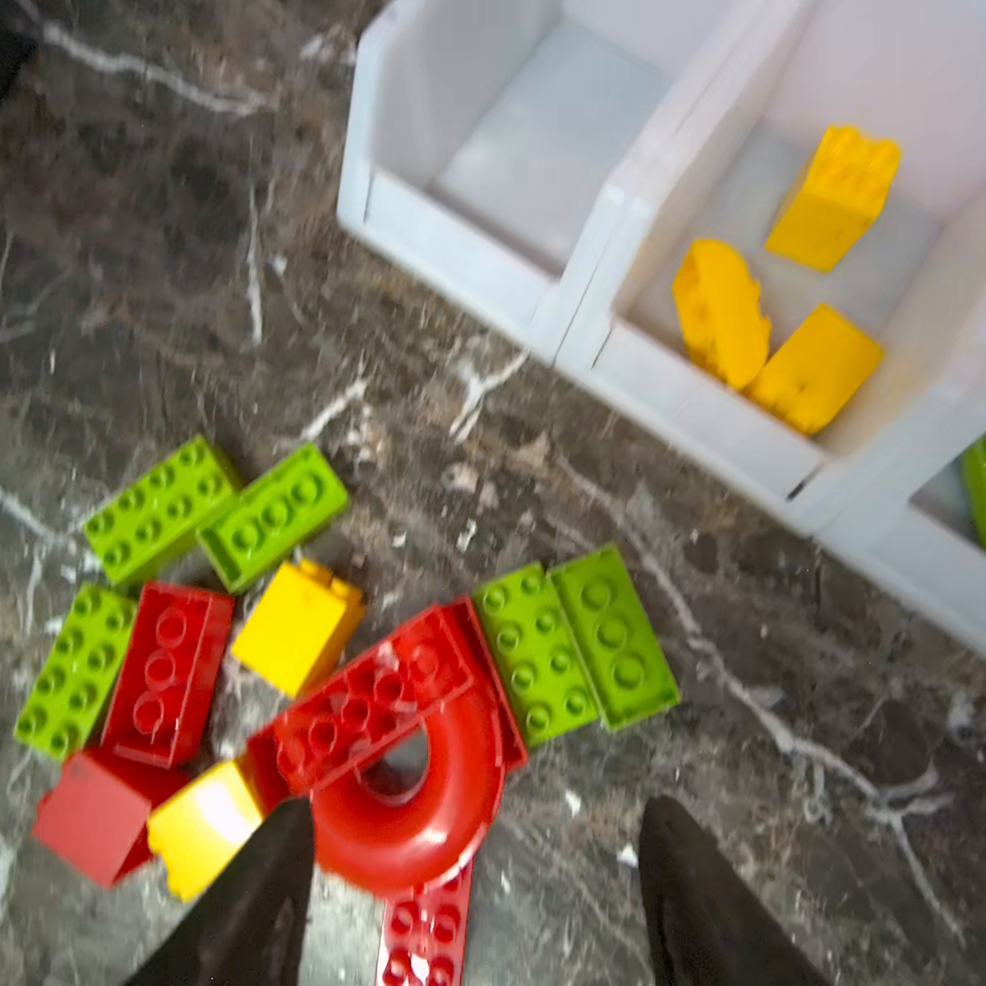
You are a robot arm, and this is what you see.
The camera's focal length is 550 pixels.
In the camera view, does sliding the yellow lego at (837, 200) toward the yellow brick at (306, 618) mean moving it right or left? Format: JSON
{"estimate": "left"}
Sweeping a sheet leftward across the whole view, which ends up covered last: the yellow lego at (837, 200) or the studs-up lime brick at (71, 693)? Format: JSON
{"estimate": "the studs-up lime brick"}
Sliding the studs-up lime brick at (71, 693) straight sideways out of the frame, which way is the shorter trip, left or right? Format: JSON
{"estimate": "left"}
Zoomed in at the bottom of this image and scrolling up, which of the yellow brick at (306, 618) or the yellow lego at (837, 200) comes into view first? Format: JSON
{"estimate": "the yellow brick"}
